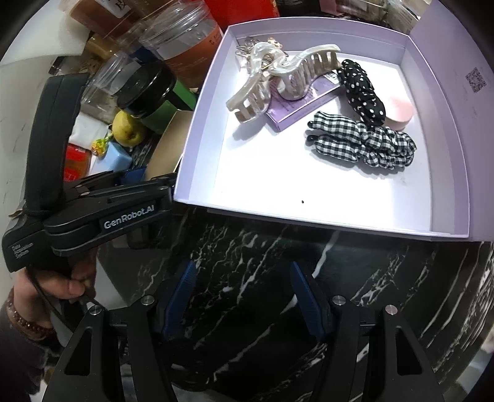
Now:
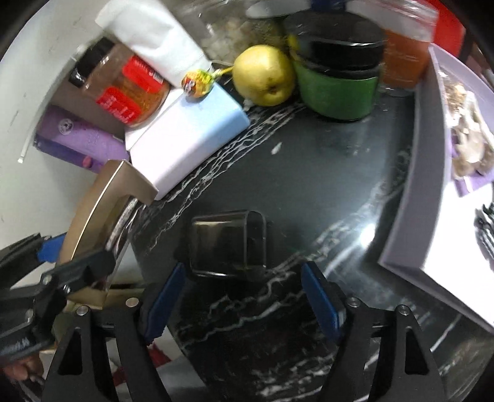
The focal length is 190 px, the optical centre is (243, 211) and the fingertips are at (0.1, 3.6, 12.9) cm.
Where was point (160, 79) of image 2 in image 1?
[83, 150]
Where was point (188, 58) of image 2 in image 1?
[92, 132]
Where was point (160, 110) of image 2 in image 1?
[89, 169]
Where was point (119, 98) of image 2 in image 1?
[65, 170]
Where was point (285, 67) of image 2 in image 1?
[131, 120]
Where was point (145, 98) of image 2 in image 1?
[78, 165]
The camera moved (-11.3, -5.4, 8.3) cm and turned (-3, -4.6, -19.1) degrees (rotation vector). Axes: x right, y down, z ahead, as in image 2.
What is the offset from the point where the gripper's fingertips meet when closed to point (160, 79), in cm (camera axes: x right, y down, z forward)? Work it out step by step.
Same point in image 1: (83, 150)
Lens distortion: too large to triangulate
Depth by eye ~ 15.0 cm
Right of the camera ~ -8.7 cm
Down from the camera ~ -13.7 cm
Offset = (right, down, depth) - fingertips = (-8.7, -13.7, 15.0) - (0.1, 3.6, 12.9) = (-8.8, -17.3, 2.1) cm
Would closing now pinch that exact spot? no
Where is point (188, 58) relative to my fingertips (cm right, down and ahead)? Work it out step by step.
Same point in image 1: (92, 132)
Lens distortion: too large to triangulate
Depth by eye ~ 13.5 cm
Right of the camera ~ -5.3 cm
Down from the camera ~ -14.7 cm
Offset = (right, down, depth) - fingertips = (-5.3, -14.7, 13.5) - (0.1, 3.6, 12.9) = (-5.4, -18.3, 0.6) cm
Would closing now pinch that exact spot? no
